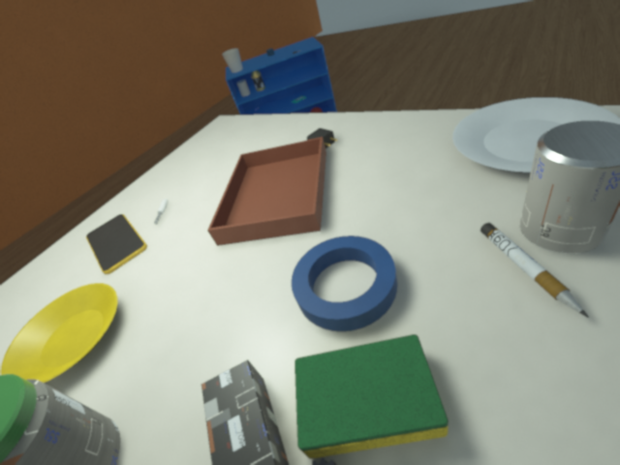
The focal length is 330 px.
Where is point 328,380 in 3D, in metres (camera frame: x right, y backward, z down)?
(0.016, -0.276, 0.123)

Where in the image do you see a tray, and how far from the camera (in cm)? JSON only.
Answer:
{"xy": [272, 194], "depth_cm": 55.0}

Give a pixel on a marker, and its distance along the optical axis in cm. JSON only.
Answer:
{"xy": [532, 267], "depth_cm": 31.8}

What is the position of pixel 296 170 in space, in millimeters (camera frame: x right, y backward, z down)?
(-23, -587, -111)

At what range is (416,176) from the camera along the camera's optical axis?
0.489 meters

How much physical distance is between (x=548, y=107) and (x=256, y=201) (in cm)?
47.9

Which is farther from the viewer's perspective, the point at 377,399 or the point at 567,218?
the point at 567,218

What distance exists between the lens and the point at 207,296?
0.422m

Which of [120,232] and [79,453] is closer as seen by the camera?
[79,453]

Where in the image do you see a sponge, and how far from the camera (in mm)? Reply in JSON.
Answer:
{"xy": [366, 398], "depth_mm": 257}

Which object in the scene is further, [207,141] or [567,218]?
[207,141]

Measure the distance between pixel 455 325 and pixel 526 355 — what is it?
58mm

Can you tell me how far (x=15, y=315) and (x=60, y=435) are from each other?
0.355 metres

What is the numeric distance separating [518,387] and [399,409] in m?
0.100

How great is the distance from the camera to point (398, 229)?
42.1 centimetres

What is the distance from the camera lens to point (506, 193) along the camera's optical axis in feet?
1.368

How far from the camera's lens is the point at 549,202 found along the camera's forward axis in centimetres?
30.6

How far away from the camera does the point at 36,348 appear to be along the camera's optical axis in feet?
1.393

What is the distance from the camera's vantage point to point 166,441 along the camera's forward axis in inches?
11.92

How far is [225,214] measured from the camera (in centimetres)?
52.4
